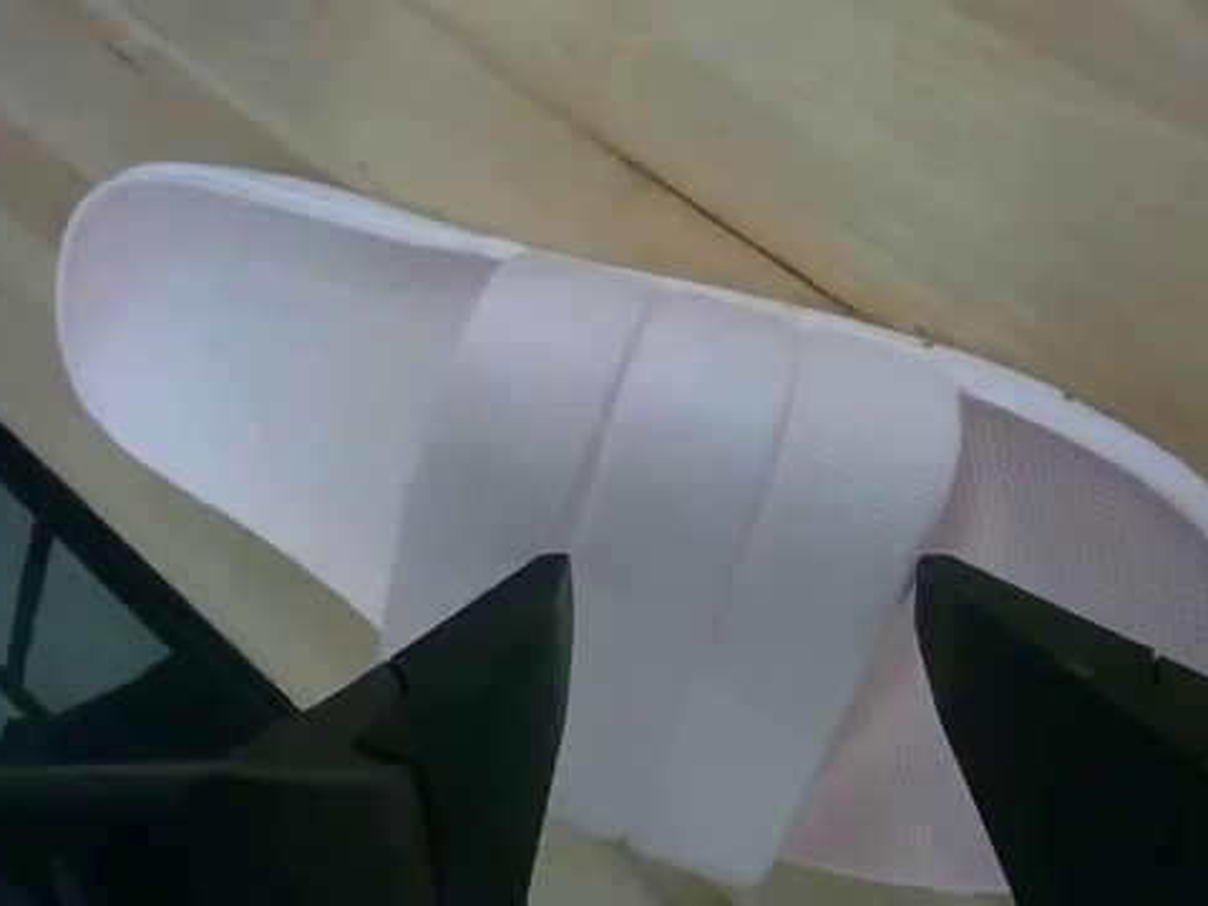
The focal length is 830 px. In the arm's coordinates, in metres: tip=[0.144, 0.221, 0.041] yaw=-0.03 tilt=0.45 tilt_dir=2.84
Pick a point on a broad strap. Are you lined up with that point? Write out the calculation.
Broad strap: at (693, 479)
Spot straight below the gripper: (804, 551)
Error right in the image ≈ -0.016 m
Error up in the image ≈ 0.011 m
Image right, in the arm's axes = (cos(yaw), sin(yaw)) = (cos(-0.03), sin(-0.03)) = (1.000, -0.030)
Image up, in the arm's axes = (-sin(yaw), cos(yaw)) = (0.030, 1.000)
Move = error right × image right + error up × image up = -0.016 × (1.000, -0.030) + 0.011 × (0.030, 1.000) = (-0.016, 0.011) m
Goal = tip + move = (0.144, 0.221) + (-0.016, 0.011) = (0.128, 0.232) m
Distance to move = √((-0.016)² + 0.011²) = 0.019 m
Lined up (within 0.02 m)? 0.019 < 0.02, so yes
